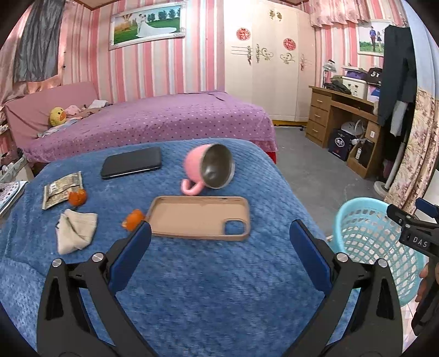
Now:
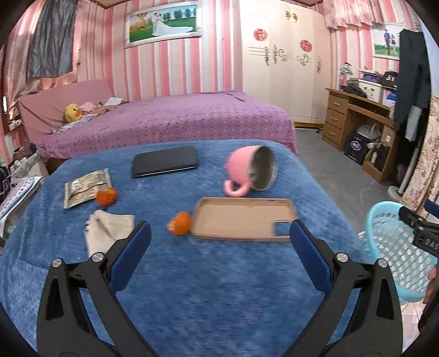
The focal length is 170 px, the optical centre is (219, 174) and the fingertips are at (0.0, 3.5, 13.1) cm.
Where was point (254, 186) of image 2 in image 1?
[208, 184]
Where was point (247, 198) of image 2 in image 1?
[201, 197]
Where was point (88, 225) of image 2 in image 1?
[59, 223]
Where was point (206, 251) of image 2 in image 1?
[155, 247]
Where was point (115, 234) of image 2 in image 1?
[80, 231]
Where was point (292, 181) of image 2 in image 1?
[252, 179]
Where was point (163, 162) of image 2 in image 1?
[130, 163]
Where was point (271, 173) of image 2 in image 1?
[230, 170]
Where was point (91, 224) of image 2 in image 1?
[61, 222]
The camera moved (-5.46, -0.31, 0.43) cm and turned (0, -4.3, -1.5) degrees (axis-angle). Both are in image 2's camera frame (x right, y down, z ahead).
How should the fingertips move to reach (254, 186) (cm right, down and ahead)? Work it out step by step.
Match in image 1: (208, 184)
Lens distortion: small
Corrected for the turn = (208, 184) rotated by (0, 4.3, 1.5) degrees = (221, 184)
Shift in x = 221 − 254 = -33 px
Pixels from centre = 221 − 219 = 2 px
Depth = (focal length × move right − pixels from centre × move ahead) ÷ shift = (170 × (-5.46) − 2 × 0.43) ÷ (-33) = (-928.2 − 0.86) ÷ (-33) = -929.06 ÷ (-33) = 28.2 cm
Right of the camera = (x − centre x) × depth ÷ focal length = (254 − 219) × 28.2 ÷ 170 = 5.8 cm
Down from the camera = (y − centre y) × depth ÷ focal length = (186 − 174) × 28.2 ÷ 170 = 2.0 cm
Offset = (right, down, depth) − fingertips = (5.8, 2.0, 28.2) − (0.0, 3.5, 13.1) = (5.8, -1.5, 15.1) cm
Between the fingers? no
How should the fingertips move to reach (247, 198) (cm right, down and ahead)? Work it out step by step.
Match in image 1: (201, 197)
Lens distortion: small
Corrected for the turn = (201, 197) rotated by (0, 4.3, 1.5) degrees = (213, 197)
Shift in x = 213 − 247 = -34 px
Pixels from centre = 213 − 219 = -6 px
Depth = (focal length × move right − pixels from centre × move ahead) ÷ shift = (170 × (-5.46) − (-6) × 0.43) ÷ (-34) = (-928.2 − (-2.58)) ÷ (-34) = -925.62 ÷ (-34) = 27.2 cm
Right of the camera = (x − centre x) × depth ÷ focal length = (247 − 219) × 27.2 ÷ 170 = 4.5 cm
Down from the camera = (y − centre y) × depth ÷ focal length = (198 − 174) × 27.2 ÷ 170 = 3.8 cm
Offset = (right, down, depth) − fingertips = (4.5, 3.8, 27.2) − (0.0, 3.5, 13.1) = (4.5, 0.3, 14.1) cm
Between the fingers? no
